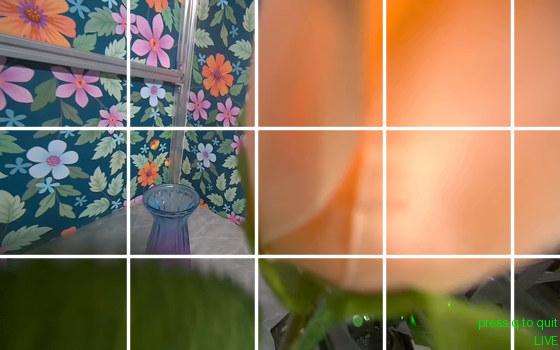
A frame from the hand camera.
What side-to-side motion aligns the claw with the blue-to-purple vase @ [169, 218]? 7.1 inches left
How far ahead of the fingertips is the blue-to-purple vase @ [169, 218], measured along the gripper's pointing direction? 8.6 inches
